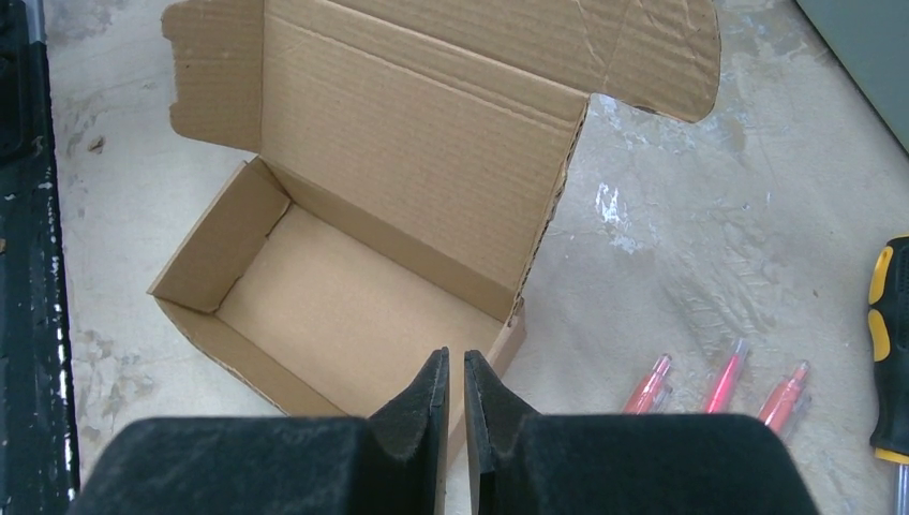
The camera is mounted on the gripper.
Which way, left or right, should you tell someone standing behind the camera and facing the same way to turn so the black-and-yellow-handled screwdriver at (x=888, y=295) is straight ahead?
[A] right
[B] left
A

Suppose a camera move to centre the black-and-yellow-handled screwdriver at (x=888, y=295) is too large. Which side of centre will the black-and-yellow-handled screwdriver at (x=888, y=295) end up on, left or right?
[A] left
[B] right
A

